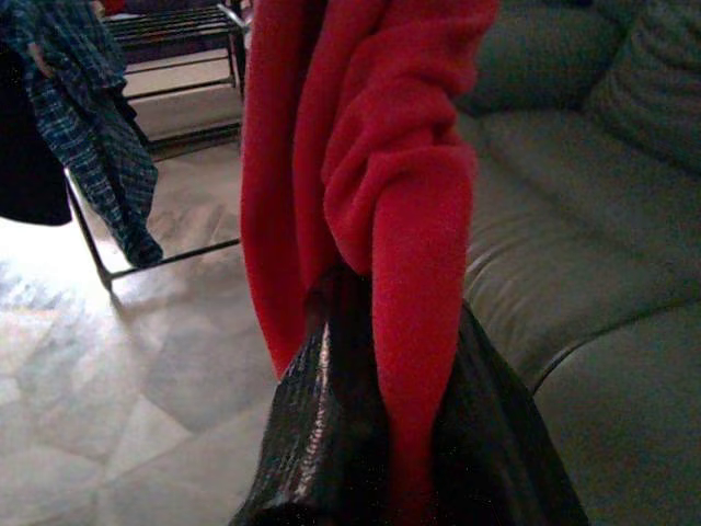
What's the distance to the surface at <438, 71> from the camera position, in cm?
6.9 centimetres.
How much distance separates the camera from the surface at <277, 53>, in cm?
7.6 centimetres.
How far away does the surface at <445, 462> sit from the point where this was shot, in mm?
57 millimetres.
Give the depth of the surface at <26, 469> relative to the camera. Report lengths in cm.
75.8 centimetres.
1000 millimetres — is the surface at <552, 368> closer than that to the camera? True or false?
True.
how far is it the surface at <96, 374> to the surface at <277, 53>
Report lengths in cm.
99.3 centimetres.
